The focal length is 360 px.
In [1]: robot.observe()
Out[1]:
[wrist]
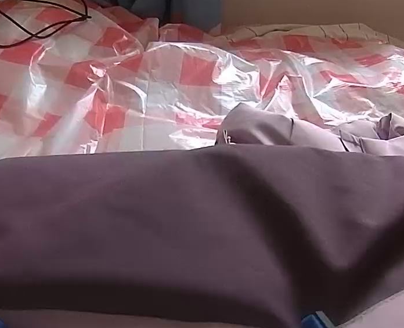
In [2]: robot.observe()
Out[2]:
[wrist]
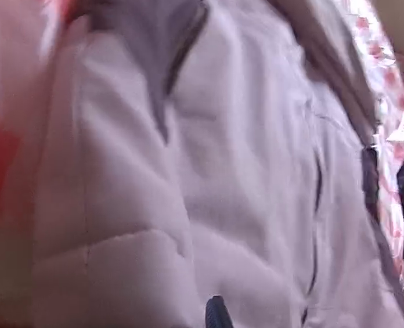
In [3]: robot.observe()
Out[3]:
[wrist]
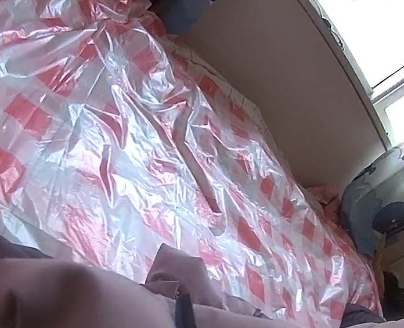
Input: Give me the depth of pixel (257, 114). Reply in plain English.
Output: I'd say 111.7 cm.
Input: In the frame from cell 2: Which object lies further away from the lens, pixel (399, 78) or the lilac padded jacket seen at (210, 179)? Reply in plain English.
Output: Pixel (399, 78).
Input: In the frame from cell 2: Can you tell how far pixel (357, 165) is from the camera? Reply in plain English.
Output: Depth: 47.7 cm.
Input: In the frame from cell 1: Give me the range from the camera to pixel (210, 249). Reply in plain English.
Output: The camera is 12.6 cm from pixel (210, 249).
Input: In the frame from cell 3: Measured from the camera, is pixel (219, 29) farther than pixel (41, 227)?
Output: yes
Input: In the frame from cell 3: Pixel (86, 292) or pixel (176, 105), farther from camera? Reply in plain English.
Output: I'd go with pixel (176, 105).
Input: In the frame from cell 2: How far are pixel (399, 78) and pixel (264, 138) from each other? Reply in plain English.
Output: Straight line: 102.5 cm.
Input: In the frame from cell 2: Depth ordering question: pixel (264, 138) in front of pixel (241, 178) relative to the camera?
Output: no
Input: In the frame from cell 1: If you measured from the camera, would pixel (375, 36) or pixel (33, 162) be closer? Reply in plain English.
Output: The closer one is pixel (33, 162).
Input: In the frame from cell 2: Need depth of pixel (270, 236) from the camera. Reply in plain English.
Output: The camera is 22.6 cm from pixel (270, 236).
